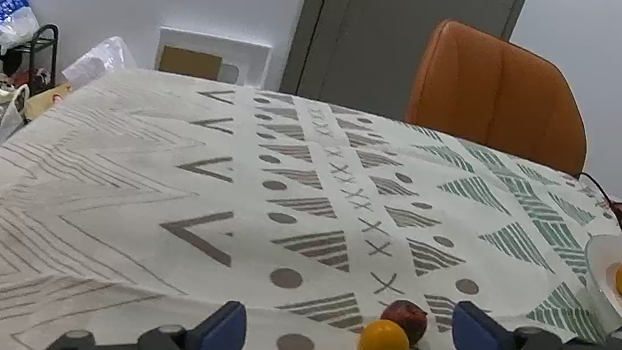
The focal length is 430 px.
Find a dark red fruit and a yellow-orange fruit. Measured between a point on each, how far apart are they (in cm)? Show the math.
Dark red fruit: pixel (405, 320), depth ≈ 21.2 cm
Yellow-orange fruit: pixel (383, 345), depth ≈ 19.2 cm
Gap across the image ≈ 1.4 cm
Depth gap = 21.2 - 19.2 = 2.0 cm
Total distance = √(gap across the image² + depth gap²) = √(1.4² + 2.0²) = 2.4 cm
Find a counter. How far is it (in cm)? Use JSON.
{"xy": [126, 181], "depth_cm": 25.7}
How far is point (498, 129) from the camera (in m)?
0.87
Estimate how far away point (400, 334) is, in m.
0.20
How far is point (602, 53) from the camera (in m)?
1.18
